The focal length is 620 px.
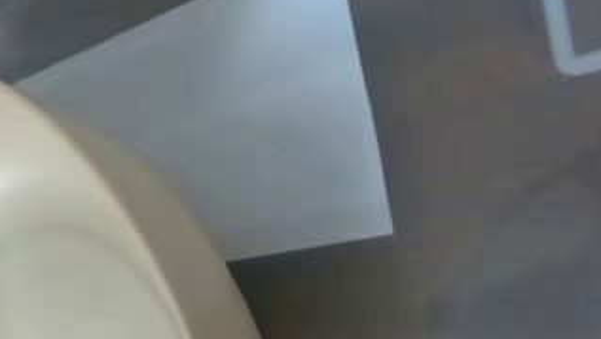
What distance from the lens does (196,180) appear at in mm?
174

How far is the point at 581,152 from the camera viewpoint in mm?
131

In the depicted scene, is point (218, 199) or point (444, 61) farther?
point (218, 199)

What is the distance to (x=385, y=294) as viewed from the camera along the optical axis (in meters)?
0.149

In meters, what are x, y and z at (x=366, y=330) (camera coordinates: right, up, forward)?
(0.016, -0.040, 0.151)

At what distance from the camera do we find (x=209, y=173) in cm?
17.2

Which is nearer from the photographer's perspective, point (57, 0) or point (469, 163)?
point (469, 163)

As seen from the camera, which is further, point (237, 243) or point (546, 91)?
point (237, 243)

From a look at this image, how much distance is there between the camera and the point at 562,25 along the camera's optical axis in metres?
0.133

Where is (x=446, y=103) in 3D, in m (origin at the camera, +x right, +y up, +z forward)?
(0.032, 0.015, 0.143)

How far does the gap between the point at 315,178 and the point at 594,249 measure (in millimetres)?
63

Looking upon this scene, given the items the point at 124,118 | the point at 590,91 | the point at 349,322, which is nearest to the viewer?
the point at 590,91

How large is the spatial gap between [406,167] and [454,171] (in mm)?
11

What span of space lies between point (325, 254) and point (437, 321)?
0.031m

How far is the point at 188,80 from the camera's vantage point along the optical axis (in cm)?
17.5

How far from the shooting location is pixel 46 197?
0.613 ft

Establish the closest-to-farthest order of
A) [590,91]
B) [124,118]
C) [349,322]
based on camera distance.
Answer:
1. [590,91]
2. [349,322]
3. [124,118]

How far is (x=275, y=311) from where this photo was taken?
162 millimetres

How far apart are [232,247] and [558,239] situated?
8.1 cm

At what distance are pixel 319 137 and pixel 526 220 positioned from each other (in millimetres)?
52

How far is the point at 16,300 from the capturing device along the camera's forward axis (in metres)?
0.201

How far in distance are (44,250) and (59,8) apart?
0.080 metres

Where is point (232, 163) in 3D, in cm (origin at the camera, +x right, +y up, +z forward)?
(-1.9, 0.1, 16.9)
